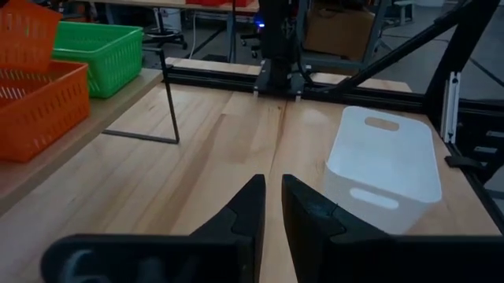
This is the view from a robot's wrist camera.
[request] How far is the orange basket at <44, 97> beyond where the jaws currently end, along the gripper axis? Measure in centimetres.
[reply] 11.9 cm
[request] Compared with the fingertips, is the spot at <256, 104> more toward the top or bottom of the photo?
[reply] top
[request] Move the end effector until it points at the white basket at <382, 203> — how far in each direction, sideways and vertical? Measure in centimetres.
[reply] 15.1 cm right; 12.4 cm down
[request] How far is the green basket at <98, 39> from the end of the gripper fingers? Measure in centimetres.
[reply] 39.3 cm
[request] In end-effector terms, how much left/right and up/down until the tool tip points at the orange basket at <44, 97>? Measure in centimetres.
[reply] 18.9 cm left; 1.9 cm up
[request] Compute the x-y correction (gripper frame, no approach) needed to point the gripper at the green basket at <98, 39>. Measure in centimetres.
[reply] 23.9 cm left; 7.3 cm up
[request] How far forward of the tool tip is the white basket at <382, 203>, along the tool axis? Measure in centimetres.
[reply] 17.9 cm
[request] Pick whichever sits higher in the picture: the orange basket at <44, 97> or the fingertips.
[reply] the orange basket at <44, 97>
